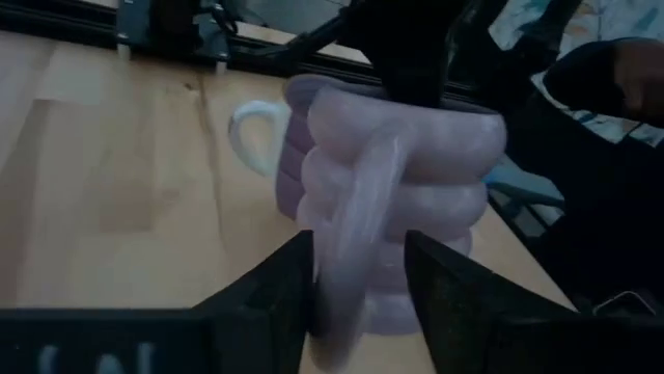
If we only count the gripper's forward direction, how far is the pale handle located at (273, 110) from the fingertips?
15.1 centimeters
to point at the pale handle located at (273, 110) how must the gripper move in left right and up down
left: 5.5 centimeters, up: 2.7 centimeters
